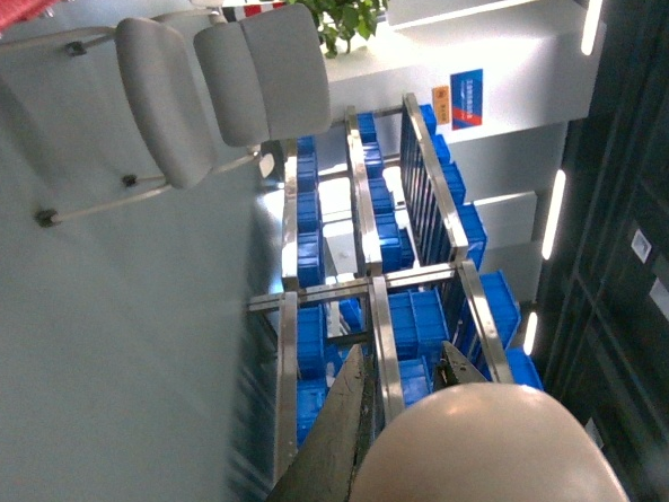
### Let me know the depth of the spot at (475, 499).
6.3 centimetres.

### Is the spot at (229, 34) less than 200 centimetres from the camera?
Yes.

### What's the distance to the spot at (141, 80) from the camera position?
114.2 centimetres.

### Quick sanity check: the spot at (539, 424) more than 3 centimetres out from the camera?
Yes.

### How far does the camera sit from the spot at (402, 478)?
6.8 centimetres.

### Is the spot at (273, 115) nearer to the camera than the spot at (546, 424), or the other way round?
The spot at (546, 424).

